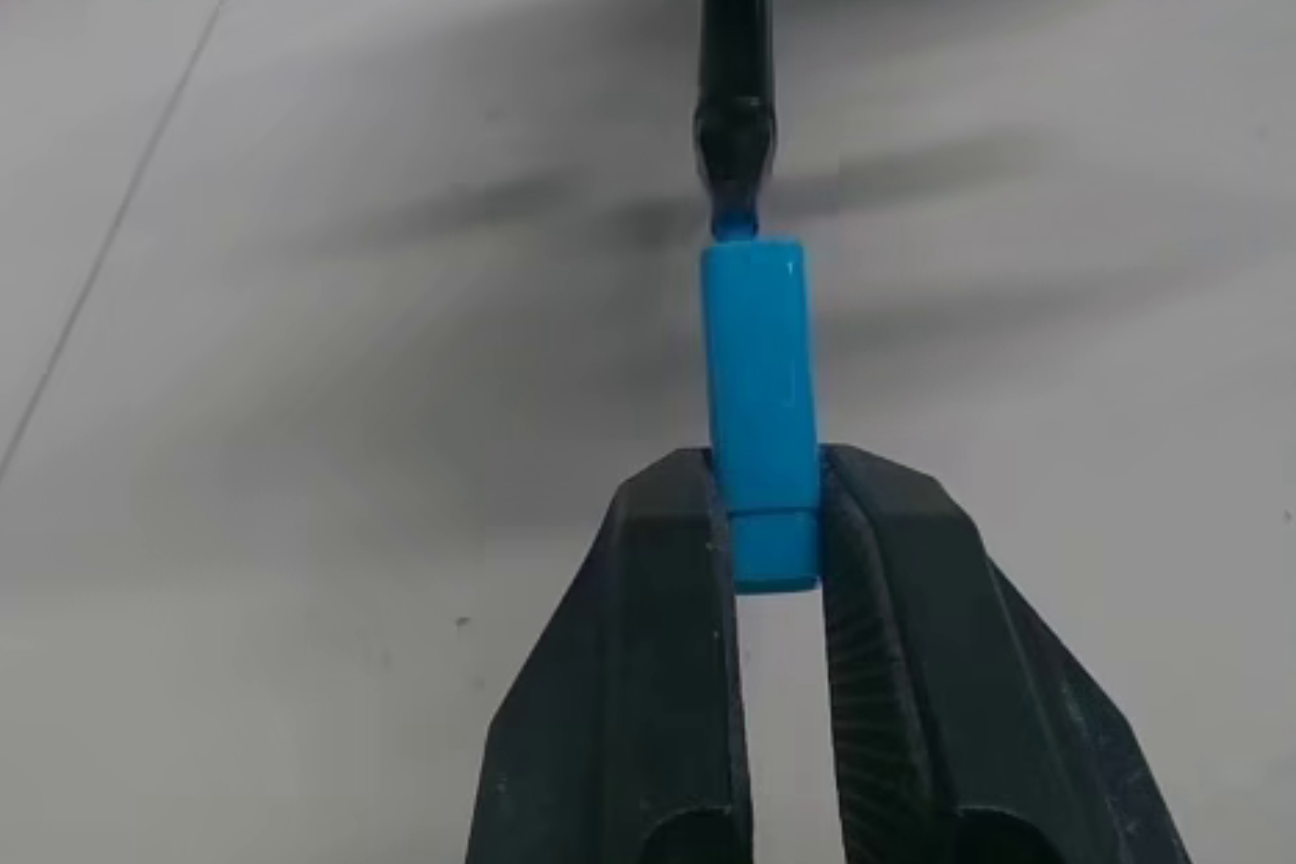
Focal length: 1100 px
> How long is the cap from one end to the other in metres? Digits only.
0.034
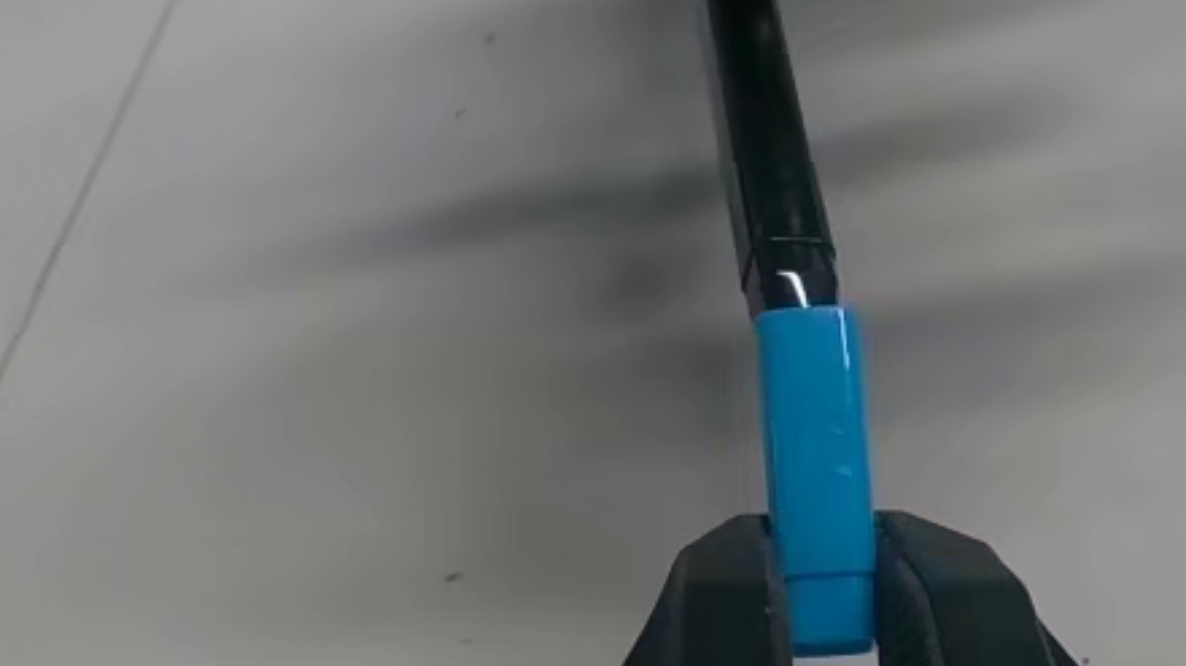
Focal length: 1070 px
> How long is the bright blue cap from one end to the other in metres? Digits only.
0.034
